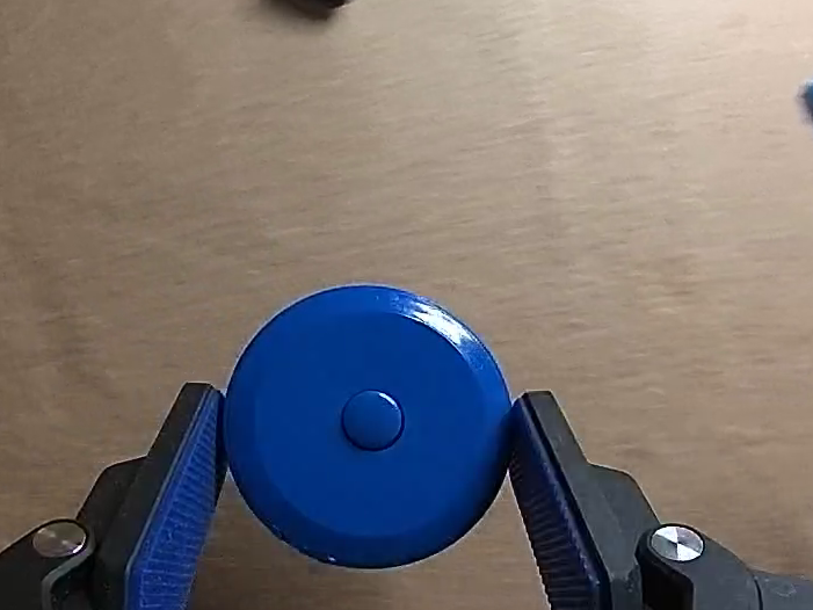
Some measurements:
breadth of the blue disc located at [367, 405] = 5 cm
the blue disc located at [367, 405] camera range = 11 cm
